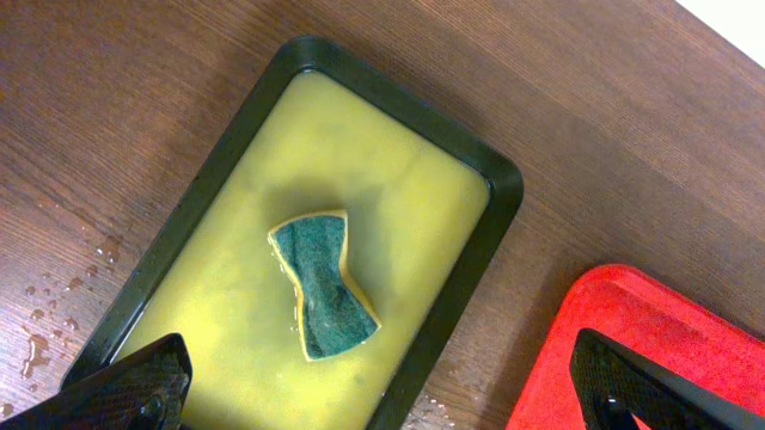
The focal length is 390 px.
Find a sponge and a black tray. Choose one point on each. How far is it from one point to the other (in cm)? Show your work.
Sponge: pixel (338, 321), depth ≈ 24.8 cm
Black tray: pixel (308, 53), depth ≈ 26.1 cm
Gap across the image ≈ 17.9 cm
Depth gap = 26.1 - 24.8 = 1.3 cm
Distance = √(gap across the image² + depth gap²) = √(17.9² + 1.3²) = 17.9 cm
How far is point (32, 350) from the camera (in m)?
0.243
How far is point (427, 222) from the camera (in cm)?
29.1
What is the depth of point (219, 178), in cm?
25.4
